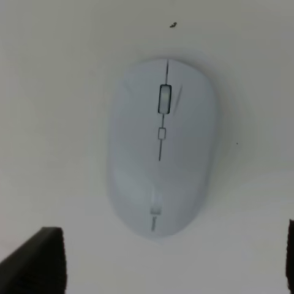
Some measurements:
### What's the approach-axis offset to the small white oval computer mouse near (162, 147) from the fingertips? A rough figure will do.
11 cm

